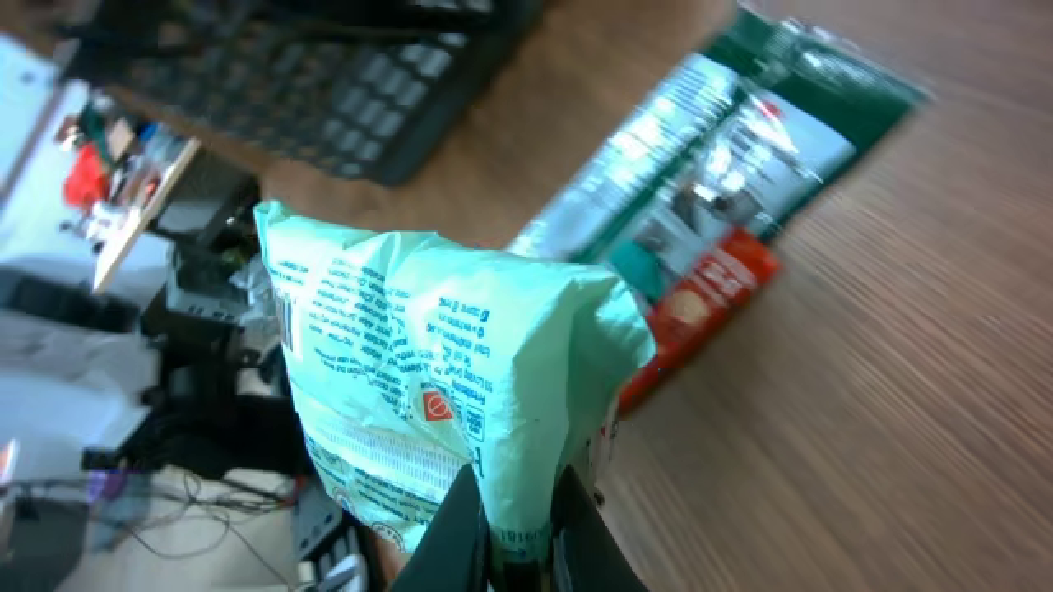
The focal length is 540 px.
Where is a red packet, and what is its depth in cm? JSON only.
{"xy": [736, 268], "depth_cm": 28.3}
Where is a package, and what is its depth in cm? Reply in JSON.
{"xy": [466, 351], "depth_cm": 8.1}
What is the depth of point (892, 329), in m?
0.240
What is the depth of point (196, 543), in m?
1.987
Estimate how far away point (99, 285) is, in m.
1.845
